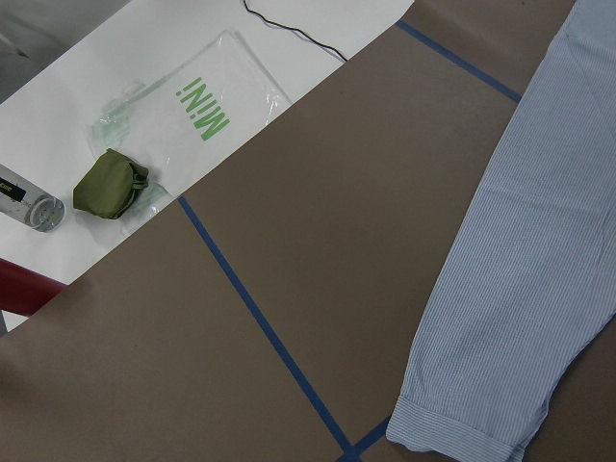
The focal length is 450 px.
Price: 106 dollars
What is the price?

The price is 106 dollars.

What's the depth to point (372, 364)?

Approximately 45.8 cm

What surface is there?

There is a brown surface marked with blue lines, next to a white surface.

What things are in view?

Striped garment, green pouch, plastic bag, clear bottle, black cord

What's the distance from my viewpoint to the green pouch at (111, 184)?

Approximately 77.6 cm

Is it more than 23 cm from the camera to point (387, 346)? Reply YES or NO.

YES

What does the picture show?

A light blue striped garment lies on a brown surface with blue lines, while a green pouch, a clear plastic bag and a clear bottle sit on a white area beside it.

